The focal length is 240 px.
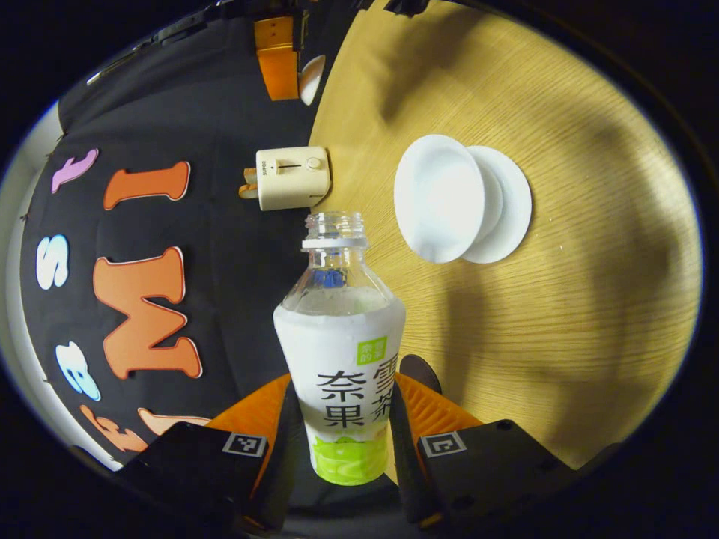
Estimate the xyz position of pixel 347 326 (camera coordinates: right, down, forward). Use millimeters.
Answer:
(-4, 22, 81)

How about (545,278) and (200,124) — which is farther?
(200,124)

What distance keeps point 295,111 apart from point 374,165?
51.6cm

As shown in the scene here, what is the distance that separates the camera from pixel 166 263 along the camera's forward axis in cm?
46.0

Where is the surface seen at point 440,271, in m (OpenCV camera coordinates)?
(0.075, 0.002, 0.215)

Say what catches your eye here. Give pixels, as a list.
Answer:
- open white teacup (437, 198)
- water bottle (342, 352)

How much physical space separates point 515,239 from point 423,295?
0.443 feet

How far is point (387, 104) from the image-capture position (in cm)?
23.9

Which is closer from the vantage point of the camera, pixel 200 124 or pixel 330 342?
pixel 330 342

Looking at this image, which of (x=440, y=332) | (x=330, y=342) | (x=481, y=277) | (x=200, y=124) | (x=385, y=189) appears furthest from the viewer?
(x=200, y=124)

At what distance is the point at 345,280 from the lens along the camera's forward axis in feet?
0.31

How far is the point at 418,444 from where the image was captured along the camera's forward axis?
0.204 ft

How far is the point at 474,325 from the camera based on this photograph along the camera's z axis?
17.5cm

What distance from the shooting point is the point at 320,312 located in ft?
0.28

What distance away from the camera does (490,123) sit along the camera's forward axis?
0.12 m

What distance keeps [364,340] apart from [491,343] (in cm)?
13.1

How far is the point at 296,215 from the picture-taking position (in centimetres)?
63.6

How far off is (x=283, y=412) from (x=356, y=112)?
1.477ft
